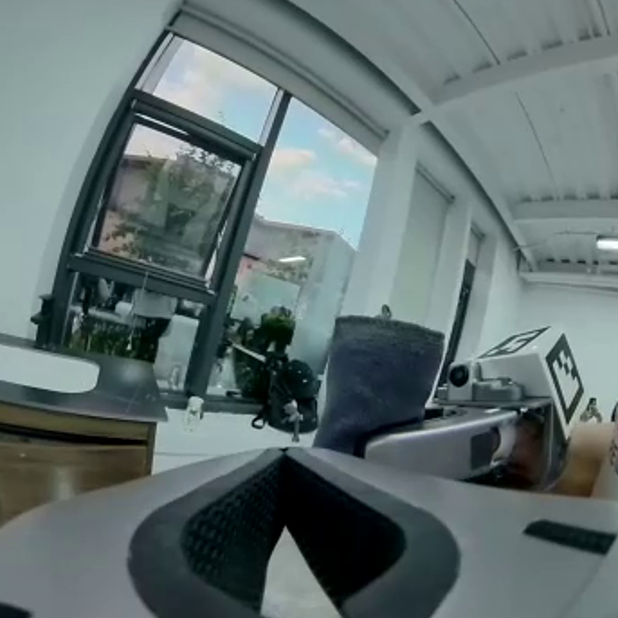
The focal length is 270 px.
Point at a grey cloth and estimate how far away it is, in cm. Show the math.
Position in the image: (382, 363)
Edge pixels: (372, 434), (391, 320)
Size in the image = √((391 - 372)² + (434 - 320)²) = 116 px
Actual size ≈ 5.9 cm
Depth = focal length · actual size / size in the image = 270 · 5.9 / 116 = 13.7 cm
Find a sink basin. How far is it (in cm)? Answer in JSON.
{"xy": [51, 364], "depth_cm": 70.5}
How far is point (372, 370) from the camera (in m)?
0.130
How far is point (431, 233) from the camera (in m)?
2.230
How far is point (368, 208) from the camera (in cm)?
182.8
